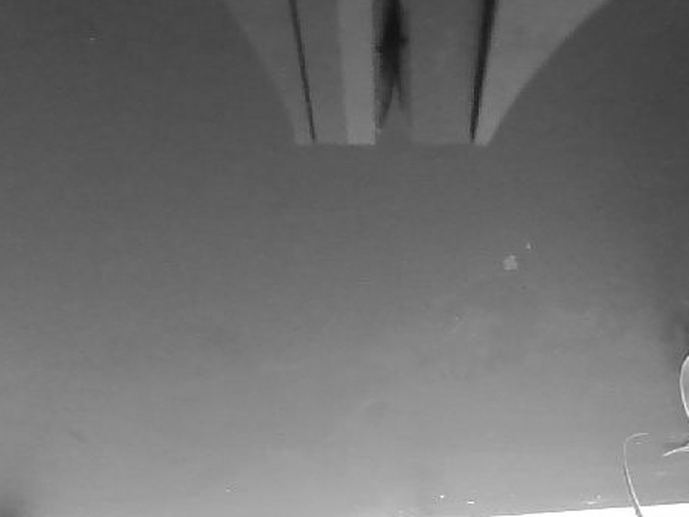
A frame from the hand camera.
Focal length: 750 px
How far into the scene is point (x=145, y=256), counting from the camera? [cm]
38.5
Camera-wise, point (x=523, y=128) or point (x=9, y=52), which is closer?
point (x=9, y=52)
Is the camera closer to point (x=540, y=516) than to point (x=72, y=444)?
No
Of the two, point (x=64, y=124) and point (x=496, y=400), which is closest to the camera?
point (x=64, y=124)
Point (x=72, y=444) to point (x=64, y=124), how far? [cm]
34.6
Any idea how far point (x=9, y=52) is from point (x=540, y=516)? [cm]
72.3
